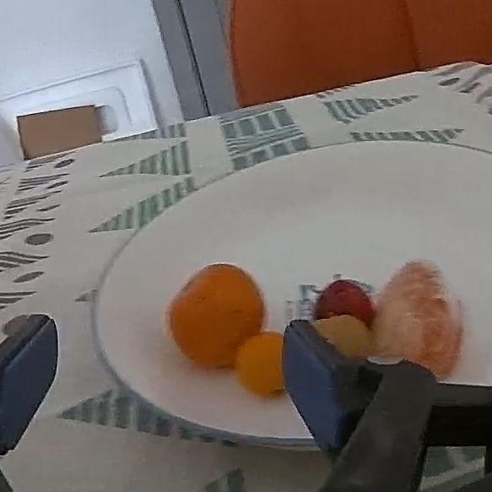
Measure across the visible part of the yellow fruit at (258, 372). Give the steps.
True size ≈ 2.3 cm
Endpoints: (258, 334), (259, 395)
Size in pixels = √((259 - 258)² + (395 - 334)²) = 61 px
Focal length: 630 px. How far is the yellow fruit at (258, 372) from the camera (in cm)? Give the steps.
Depth = focal length × true size / size in pixels = 630 × 2.3 / 61 = 23.8 cm
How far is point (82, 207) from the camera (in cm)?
44.2
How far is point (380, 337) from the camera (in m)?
0.223
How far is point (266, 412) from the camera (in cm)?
20.5
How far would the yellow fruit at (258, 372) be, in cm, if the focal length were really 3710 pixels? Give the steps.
Depth = focal length × true size / size in pixels = 3710 × 2.3 / 61 = 139.9 cm
